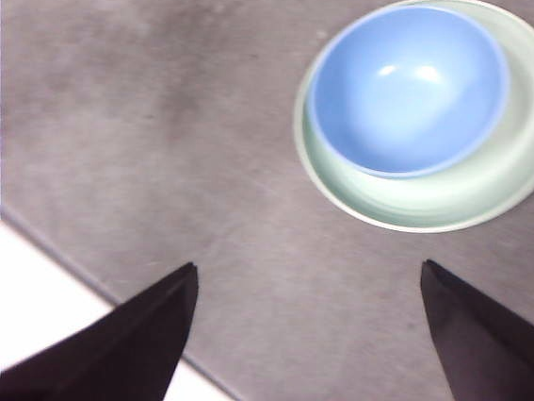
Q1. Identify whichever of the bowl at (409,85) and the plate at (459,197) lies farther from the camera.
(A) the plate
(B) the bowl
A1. B

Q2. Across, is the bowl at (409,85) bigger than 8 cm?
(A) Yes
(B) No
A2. A

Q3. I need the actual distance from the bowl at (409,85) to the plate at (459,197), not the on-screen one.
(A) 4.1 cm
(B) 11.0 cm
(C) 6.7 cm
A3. B

